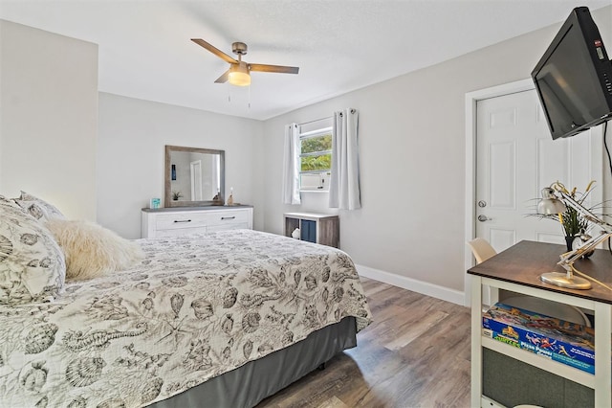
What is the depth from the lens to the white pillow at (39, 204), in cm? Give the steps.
Edge pixels: (19, 192), (64, 217)
Actual span across the line of sight: about 30.5 cm
Span in pixels = sqrt((64 - 19)^2 + (217 - 192)^2) = 51 px
Focal length: about 280 px
Distance from the camera = focal length * actual span / span in pixels = 280 * 30.5 / 51 = 167.5 cm
